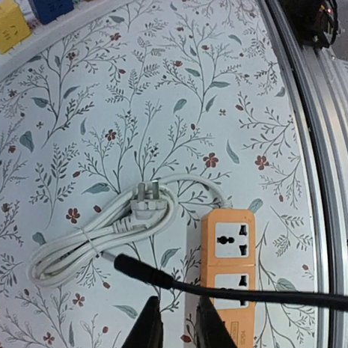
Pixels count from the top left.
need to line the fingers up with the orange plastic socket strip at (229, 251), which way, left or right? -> Right!
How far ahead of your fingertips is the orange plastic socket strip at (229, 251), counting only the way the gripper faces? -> Around 12cm to go.
